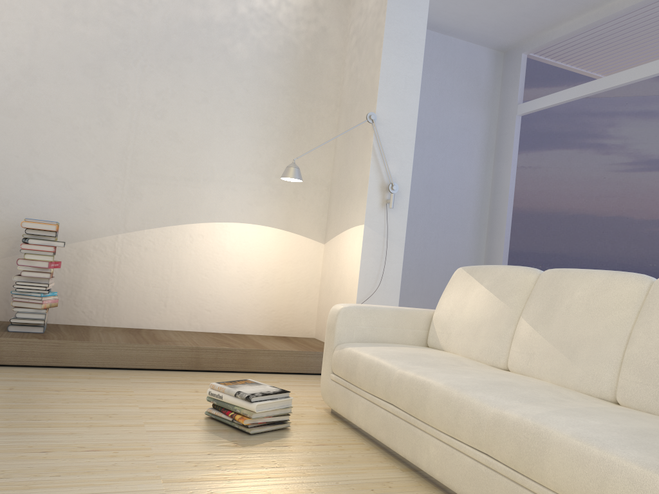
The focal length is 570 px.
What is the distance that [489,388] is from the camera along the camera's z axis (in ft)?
6.67

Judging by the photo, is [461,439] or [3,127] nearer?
[461,439]

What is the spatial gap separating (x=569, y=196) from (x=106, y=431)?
28.8ft

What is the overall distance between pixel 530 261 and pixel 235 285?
6619 mm

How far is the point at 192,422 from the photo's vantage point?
255 cm

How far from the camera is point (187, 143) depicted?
431 cm

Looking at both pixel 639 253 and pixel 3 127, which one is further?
pixel 639 253

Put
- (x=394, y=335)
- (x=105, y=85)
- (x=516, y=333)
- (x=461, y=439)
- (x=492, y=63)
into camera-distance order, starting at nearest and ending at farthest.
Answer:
(x=461, y=439)
(x=516, y=333)
(x=394, y=335)
(x=105, y=85)
(x=492, y=63)

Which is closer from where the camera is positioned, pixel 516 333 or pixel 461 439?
pixel 461 439

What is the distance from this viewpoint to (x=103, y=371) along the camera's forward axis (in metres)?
3.38

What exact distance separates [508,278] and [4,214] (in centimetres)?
326

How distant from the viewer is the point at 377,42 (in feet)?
13.9

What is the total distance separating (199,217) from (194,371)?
1.24 m

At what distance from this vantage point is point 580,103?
9.48m

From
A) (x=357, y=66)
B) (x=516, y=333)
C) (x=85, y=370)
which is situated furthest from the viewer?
(x=357, y=66)

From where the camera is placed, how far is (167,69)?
13.9ft

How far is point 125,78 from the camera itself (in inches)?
163

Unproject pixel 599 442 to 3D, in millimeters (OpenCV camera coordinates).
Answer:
(699, 506, 1478)

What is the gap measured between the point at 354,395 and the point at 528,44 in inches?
211

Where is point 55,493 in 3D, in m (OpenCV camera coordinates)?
(-0.81, 0.73, 1.68)

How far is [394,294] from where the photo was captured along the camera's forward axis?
4201 millimetres

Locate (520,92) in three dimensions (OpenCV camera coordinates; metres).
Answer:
(2.22, -1.79, 6.63)

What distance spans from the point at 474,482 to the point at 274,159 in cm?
323
